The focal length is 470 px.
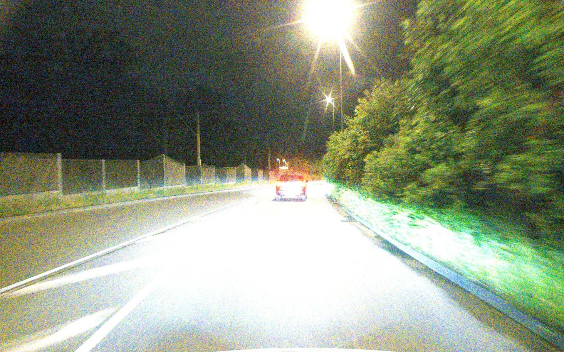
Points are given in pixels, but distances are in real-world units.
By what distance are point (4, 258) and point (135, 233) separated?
4193 mm

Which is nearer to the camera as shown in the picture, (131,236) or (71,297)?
(71,297)

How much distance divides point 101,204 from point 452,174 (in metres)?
18.2

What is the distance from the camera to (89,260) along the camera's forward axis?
339 inches

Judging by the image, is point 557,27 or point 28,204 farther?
point 28,204

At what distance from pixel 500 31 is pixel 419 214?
506 cm

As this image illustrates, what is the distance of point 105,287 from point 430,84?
7.58 m

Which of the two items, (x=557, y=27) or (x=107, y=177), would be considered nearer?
(x=557, y=27)

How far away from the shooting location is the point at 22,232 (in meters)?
13.1

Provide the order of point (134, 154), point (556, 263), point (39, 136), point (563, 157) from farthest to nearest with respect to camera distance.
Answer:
point (134, 154), point (39, 136), point (563, 157), point (556, 263)

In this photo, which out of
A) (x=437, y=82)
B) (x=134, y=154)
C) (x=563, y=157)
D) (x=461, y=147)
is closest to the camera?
(x=563, y=157)

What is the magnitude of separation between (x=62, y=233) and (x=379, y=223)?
860 cm

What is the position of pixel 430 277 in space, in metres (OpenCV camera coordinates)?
(2.24, 1.54, 7.38)

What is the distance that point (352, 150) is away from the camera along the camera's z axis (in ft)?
72.4

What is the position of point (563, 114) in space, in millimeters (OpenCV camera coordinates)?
(3102, -628, 5311)

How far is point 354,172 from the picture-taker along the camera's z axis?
2187cm

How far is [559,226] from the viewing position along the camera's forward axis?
210 inches

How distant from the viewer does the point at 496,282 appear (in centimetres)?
590

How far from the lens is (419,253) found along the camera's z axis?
29.3ft

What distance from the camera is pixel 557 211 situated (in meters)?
5.23

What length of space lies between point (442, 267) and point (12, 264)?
7278mm

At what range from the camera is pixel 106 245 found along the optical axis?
1048cm

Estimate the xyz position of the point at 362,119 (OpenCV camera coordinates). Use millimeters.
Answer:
(3363, -2253, 21038)
